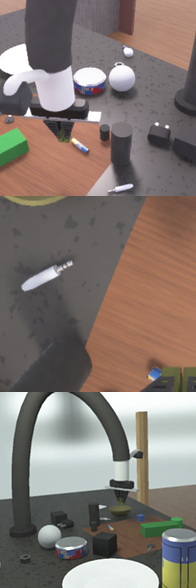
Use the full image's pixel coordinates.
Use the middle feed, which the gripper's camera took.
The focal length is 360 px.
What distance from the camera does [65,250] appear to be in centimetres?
24.9

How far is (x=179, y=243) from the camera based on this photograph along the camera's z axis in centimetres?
22.4

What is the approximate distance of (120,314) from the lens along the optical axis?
0.251m

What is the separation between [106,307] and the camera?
25.2 centimetres
